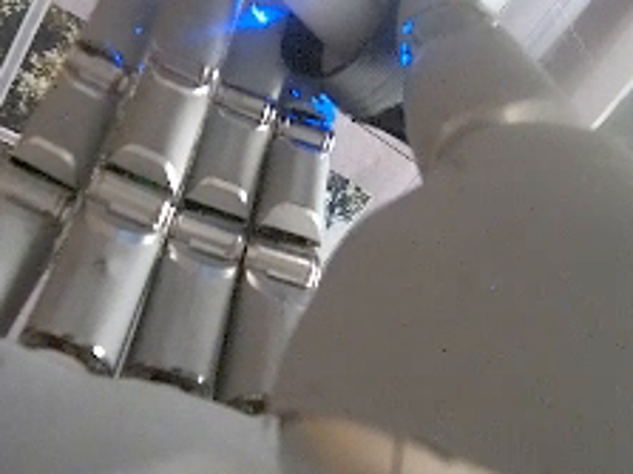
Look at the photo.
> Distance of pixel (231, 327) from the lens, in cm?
12.1 centimeters
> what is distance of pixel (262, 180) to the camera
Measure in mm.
136 millimeters
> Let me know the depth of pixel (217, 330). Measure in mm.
117 millimeters
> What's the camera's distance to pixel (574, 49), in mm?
716 millimeters
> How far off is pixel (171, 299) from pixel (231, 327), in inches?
0.5 inches
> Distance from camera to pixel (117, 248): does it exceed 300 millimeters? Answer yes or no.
no
